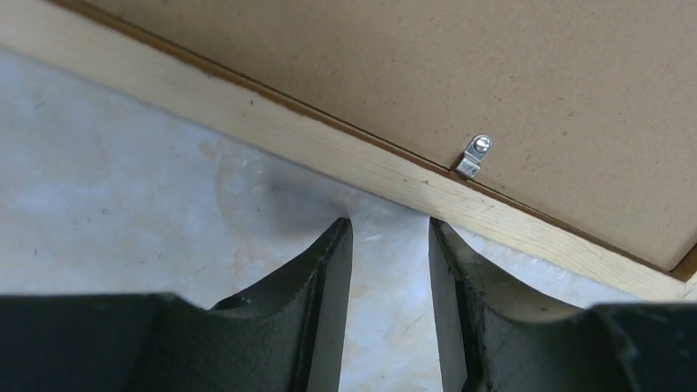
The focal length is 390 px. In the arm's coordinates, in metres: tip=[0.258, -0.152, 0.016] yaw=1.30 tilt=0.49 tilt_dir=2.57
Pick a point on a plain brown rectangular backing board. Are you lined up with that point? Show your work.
Plain brown rectangular backing board: pixel (591, 56)
Spot straight below the gripper: (388, 219)
Gap right in the image: about 0.071 m
Gap up in the image: about 0.060 m
Image right, in the arm's axes = (cos(yaw), sin(yaw)) = (cos(1.30), sin(1.30)) = (0.267, 0.964)
Image up, in the arm's axes = (-sin(yaw), cos(yaw)) = (-0.964, 0.267)
Move = gap right * image right + gap up * image up = 0.071 * (0.267, 0.964) + 0.060 * (-0.964, 0.267) = (-0.039, 0.084) m
Goal = tip + move = (0.258, -0.152) + (-0.039, 0.084) = (0.219, -0.068) m
Length of the move = sqrt((-0.039)^2 + 0.084^2) = 0.093 m
Lined up (within 0.02 m)? 0.093 >= 0.02, so no
